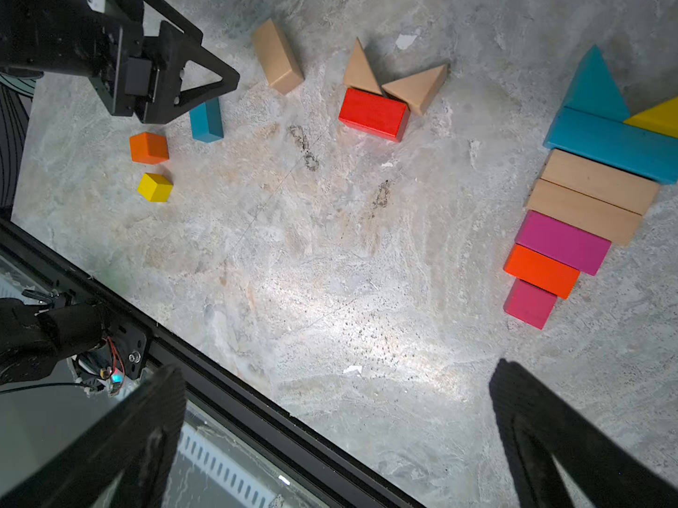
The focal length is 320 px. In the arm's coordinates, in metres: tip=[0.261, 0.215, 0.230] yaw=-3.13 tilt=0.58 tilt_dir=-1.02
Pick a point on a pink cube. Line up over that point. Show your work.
Pink cube: pixel (530, 302)
Where the gripper would land: (408, 287)
Offset right in the picture ≈ 0.101 m
Offset up in the picture ≈ -0.004 m
Picture right, in the arm's axes = (cos(yaw), sin(yaw)) = (cos(-3.13), sin(-3.13)) = (-1.000, -0.012)
Picture up, in the arm's axes = (-sin(yaw), cos(yaw)) = (0.012, -1.000)
Move = offset right × picture right + offset up × picture up = 0.101 × (-1.000, -0.012) + (-0.004) × (0.012, -1.000) = (-0.101, 0.003) m
New position = tip + move = (0.261, 0.215) + (-0.101, 0.003) = (0.160, 0.218) m
Distance to move = √((-0.101)² + 0.003²) = 0.101 m
Already lined up (within 0.02 m)? 0.101 ≥ 0.02, so no
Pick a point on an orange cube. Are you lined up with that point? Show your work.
Orange cube: pixel (149, 146)
Where the gripper would land: (408, 287)
Offset right in the picture ≈ -0.306 m
Offset up in the picture ≈ 0.145 m
Picture right, in the arm's axes = (cos(yaw), sin(yaw)) = (cos(-3.13), sin(-3.13)) = (-1.000, -0.012)
Picture up, in the arm's axes = (-sin(yaw), cos(yaw)) = (0.012, -1.000)
Move = offset right × picture right + offset up × picture up = -0.306 × (-1.000, -0.012) + 0.145 × (0.012, -1.000) = (0.308, -0.141) m
New position = tip + move = (0.261, 0.215) + (0.308, -0.141) = (0.569, 0.074) m
Distance to move = √(0.308² + (-0.141)²) = 0.339 m
Lined up (within 0.02 m)? 0.339 ≥ 0.02, so no
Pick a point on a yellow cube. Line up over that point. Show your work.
Yellow cube: pixel (155, 186)
Where the gripper would land: (408, 287)
Offset right in the picture ≈ -0.300 m
Offset up in the picture ≈ 0.099 m
Picture right, in the arm's axes = (cos(yaw), sin(yaw)) = (cos(-3.13), sin(-3.13)) = (-1.000, -0.012)
Picture up, in the arm's axes = (-sin(yaw), cos(yaw)) = (0.012, -1.000)
Move = offset right × picture right + offset up × picture up = -0.300 × (-1.000, -0.012) + 0.099 × (0.012, -1.000) = (0.301, -0.095) m
New position = tip + move = (0.261, 0.215) + (0.301, -0.095) = (0.562, 0.120) m
Distance to move = √(0.301² + (-0.095)²) = 0.316 m
Already lined up (within 0.02 m)? 0.316 ≥ 0.02, so no
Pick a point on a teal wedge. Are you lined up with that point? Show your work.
Teal wedge: pixel (595, 84)
Where the gripper would land: (408, 287)
Offset right in the picture ≈ 0.141 m
Offset up in the picture ≈ 0.155 m
Picture right, in the arm's axes = (cos(yaw), sin(yaw)) = (cos(-3.13), sin(-3.13)) = (-1.000, -0.012)
Picture up, in the arm's axes = (-sin(yaw), cos(yaw)) = (0.012, -1.000)
Move = offset right × picture right + offset up × picture up = 0.141 × (-1.000, -0.012) + 0.155 × (0.012, -1.000) = (-0.139, -0.157) m
New position = tip + move = (0.261, 0.215) + (-0.139, -0.157) = (0.122, 0.058) m
Distance to move = √((-0.139)² + (-0.157)²) = 0.210 m
Lined up (within 0.02 m)? 0.210 ≥ 0.02, so no
